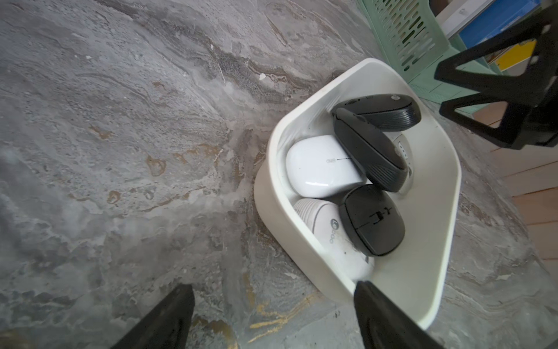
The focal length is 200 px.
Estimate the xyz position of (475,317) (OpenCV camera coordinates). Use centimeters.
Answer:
(25.7, 16.5, 24.8)

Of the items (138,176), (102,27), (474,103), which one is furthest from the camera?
(474,103)

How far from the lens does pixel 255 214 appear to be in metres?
0.172

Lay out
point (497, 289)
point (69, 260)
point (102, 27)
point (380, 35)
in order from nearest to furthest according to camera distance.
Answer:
point (69, 260)
point (102, 27)
point (497, 289)
point (380, 35)

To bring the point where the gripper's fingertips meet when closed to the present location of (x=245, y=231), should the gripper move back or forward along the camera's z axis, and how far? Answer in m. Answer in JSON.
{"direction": "forward", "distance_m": 0.067}

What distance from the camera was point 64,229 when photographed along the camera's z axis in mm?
118

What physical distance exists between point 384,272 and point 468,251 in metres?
0.222

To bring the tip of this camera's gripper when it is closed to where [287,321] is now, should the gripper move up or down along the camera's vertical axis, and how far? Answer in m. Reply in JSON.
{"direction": "down", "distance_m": 0.054}

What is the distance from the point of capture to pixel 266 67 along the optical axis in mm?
240

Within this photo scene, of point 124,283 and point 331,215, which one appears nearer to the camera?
point 124,283

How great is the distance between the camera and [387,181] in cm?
17.7

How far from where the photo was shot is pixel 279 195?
0.110m

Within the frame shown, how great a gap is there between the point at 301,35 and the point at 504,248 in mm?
484

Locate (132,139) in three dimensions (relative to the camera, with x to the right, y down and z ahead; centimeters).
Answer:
(-10.8, -2.8, 15.0)

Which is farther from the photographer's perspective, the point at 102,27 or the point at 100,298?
the point at 102,27

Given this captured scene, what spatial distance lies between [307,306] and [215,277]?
8.1 centimetres

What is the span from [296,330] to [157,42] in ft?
0.886

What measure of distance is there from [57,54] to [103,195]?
112 mm

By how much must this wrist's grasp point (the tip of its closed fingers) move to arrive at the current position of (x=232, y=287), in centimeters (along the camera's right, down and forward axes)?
(-3.1, 2.5, 4.9)

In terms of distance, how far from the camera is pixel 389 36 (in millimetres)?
385

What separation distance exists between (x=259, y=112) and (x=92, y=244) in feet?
0.553

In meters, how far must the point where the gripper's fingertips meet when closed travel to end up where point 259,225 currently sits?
0.076

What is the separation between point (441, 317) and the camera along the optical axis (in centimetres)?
22.2

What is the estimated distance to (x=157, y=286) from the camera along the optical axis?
12.7cm

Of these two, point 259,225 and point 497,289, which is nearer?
point 259,225

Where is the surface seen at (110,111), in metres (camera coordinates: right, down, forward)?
(-0.126, -0.048, 0.150)

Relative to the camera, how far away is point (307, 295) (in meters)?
0.166
